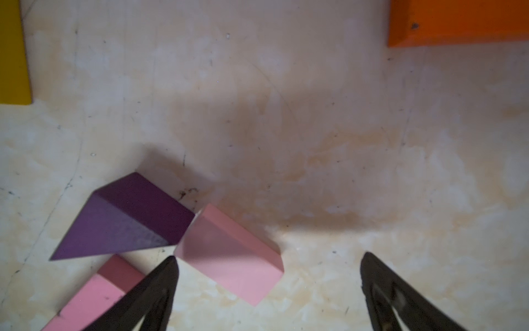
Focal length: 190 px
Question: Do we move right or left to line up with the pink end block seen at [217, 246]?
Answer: Left.

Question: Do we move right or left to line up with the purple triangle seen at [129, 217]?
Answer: Left.

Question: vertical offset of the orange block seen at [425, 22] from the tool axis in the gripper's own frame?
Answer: 10.6 centimeters up.

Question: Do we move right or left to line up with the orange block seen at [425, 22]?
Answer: Right.

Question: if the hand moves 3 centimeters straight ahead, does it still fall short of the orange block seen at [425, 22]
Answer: Yes.

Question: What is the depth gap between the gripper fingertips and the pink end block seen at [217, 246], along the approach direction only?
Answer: About 1.1 centimeters.

